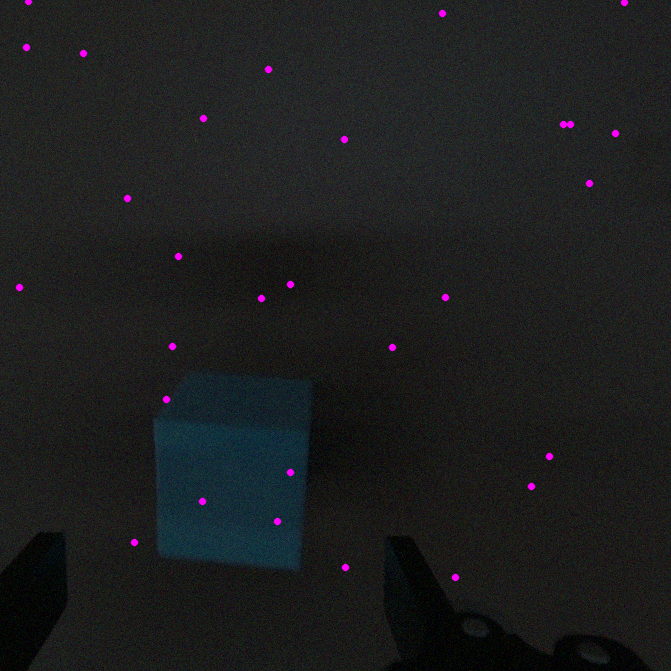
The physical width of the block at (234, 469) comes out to 0.058 m.
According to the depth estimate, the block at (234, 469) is 0.203 m from the camera.
